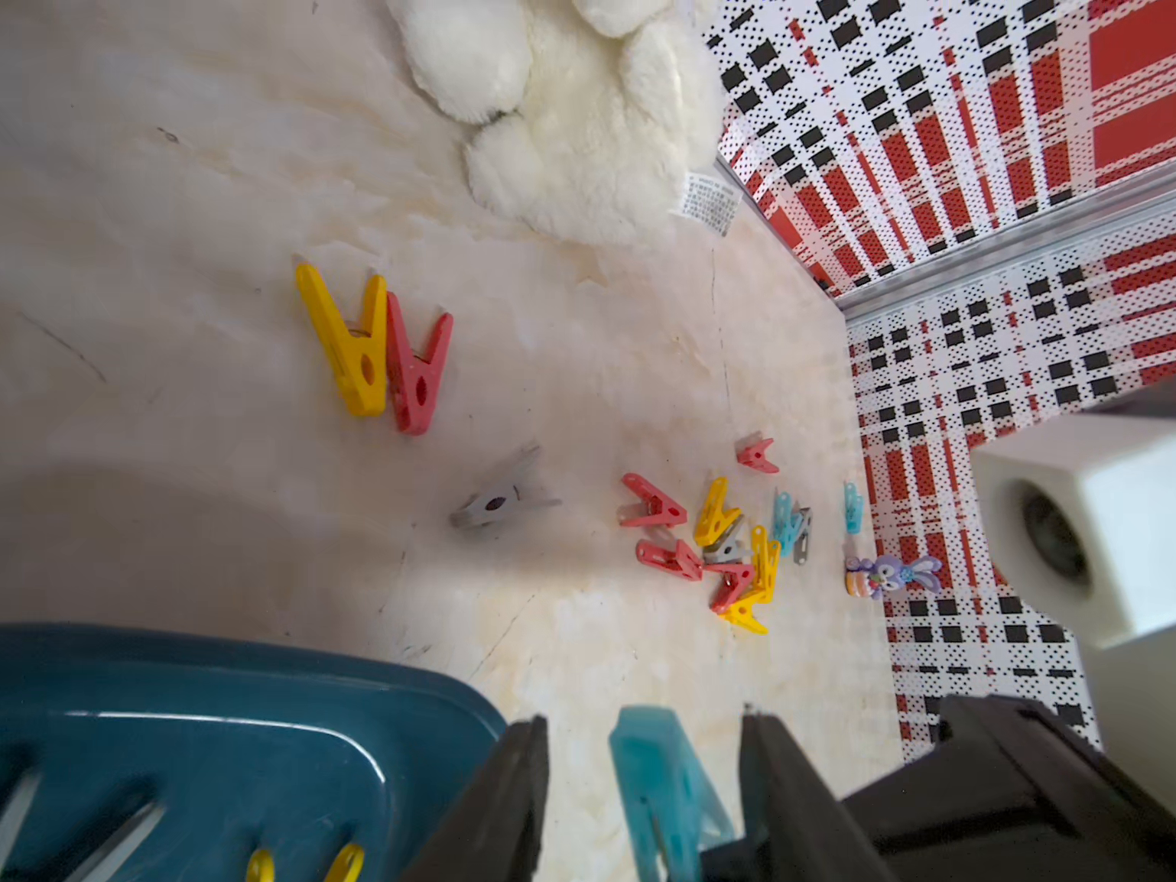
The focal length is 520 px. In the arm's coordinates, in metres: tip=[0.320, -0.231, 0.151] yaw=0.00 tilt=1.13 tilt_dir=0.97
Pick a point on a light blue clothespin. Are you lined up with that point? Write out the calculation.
Light blue clothespin: at (677, 816)
Where the gripper would land if it went straight down: (620, 742)
Gap right in the image ≈ 0.011 m
Gap up in the image ≈ -0.013 m
Image right, in the arm's axes = (cos(yaw), sin(yaw)) = (cos(0.00), sin(0.00)) = (1.000, 0.000)
Image up, in the arm's axes = (-sin(yaw), cos(yaw)) = (0.000, 1.000)
Move = gap right × image right + gap up × image up = 0.011 × (1.000, 0.000) + (-0.013) × (0.000, 1.000) = (0.011, -0.013) m
Target = tip + move = (0.320, -0.231) + (0.011, -0.013) = (0.331, -0.244) m
Distance to move = √(0.011² + (-0.013)²) = 0.017 m
Lined up (within 0.02 m)? 0.017 < 0.02, so yes
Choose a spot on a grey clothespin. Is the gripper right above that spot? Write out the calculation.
Grey clothespin: at (498, 501)
Where the gripper would land if it went straight down: (620, 742)
Gap right in the image ≈ 0.050 m, ignoring height (the point only appears left of the landing spot because of the viewpoint)
Gap up in the image ≈ 0.079 m
Image right, in the arm's axes = (cos(yaw), sin(yaw)) = (cos(0.00), sin(0.00)) = (1.000, 0.000)
Image up, in the arm's axes = (-sin(yaw), cos(yaw)) = (0.000, 1.000)
Move = gap right × image right + gap up × image up = 0.050 × (1.000, 0.000) + 0.079 × (0.000, 1.000) = (0.050, 0.079) m
Target = tip + move = (0.320, -0.231) + (0.050, 0.079) = (0.370, -0.152) m
Distance to move = √(0.050² + 0.079²) = 0.093 m
Lined up (within 0.02 m)? 0.093 ≥ 0.02, so no
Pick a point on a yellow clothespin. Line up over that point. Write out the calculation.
Yellow clothespin: at (355, 351)
Where the gripper would land if it went straight down: (620, 742)
Gap right in the image ≈ -0.022 m
Gap up in the image ≈ 0.117 m
Image right, in the arm's axes = (cos(yaw), sin(yaw)) = (cos(0.00), sin(0.00)) = (1.000, 0.000)
Image up, in the arm's axes = (-sin(yaw), cos(yaw)) = (0.000, 1.000)
Move = gap right × image right + gap up × image up = -0.022 × (1.000, 0.000) + 0.117 × (0.000, 1.000) = (-0.022, 0.117) m
Target = tip + move = (0.320, -0.231) + (-0.022, 0.117) = (0.298, -0.114) m
Distance to move = √((-0.022)² + 0.117²) = 0.119 m
Lined up before moving (within 0.02 m)? 0.119 ≥ 0.02, so no
